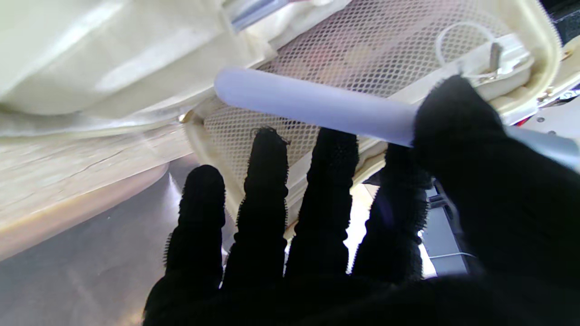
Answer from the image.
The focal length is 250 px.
more distant of the surface at (39,185) / the surface at (131,276) = surface at (131,276)
d(the surface at (385,222), the surface at (16,154)) (m) = 0.207
distance the surface at (39,185) to the surface at (6,218) (m) = 0.100
depth of the surface at (6,218) (m) = 0.261
estimated depth of the surface at (32,261) (m) = 0.290
the surface at (385,222) distance to camera (m) = 0.096
nearer of the surface at (106,212) and the surface at (16,154) = surface at (16,154)
